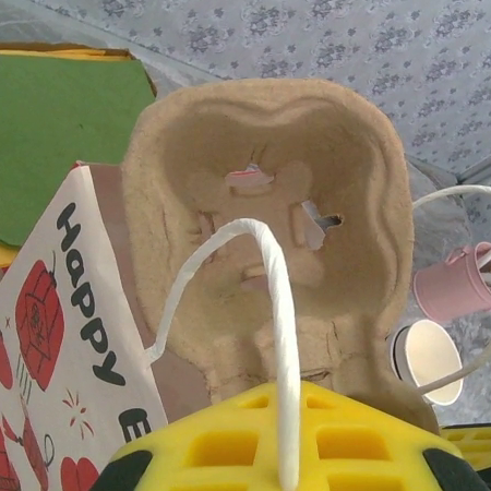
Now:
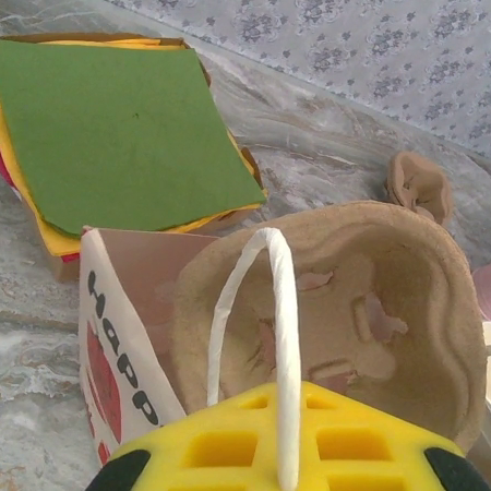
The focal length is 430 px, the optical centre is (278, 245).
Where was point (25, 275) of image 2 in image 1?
out of view
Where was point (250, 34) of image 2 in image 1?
[198, 45]
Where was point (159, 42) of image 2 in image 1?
[104, 52]
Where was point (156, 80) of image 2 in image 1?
[101, 90]
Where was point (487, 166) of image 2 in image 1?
[429, 172]
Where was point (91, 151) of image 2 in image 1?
[33, 162]
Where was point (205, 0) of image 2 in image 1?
[152, 11]
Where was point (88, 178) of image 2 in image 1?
[31, 189]
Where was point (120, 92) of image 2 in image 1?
[64, 102]
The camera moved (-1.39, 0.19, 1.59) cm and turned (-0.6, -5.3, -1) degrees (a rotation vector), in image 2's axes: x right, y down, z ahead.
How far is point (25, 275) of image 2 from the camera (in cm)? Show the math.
Same point in image 1: out of view, so can't triangulate
Estimated depth ≈ 35.6 cm
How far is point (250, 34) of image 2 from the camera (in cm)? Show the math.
Same point in image 1: (198, 45)
Lens distortion: small
Corrected for the turn = (198, 45) rotated by (0.6, 5.3, 1) degrees = (242, 41)
Disparity in x = 242 - 250 = -8 px, too small to triangulate
Estimated depth ≈ 58.3 cm
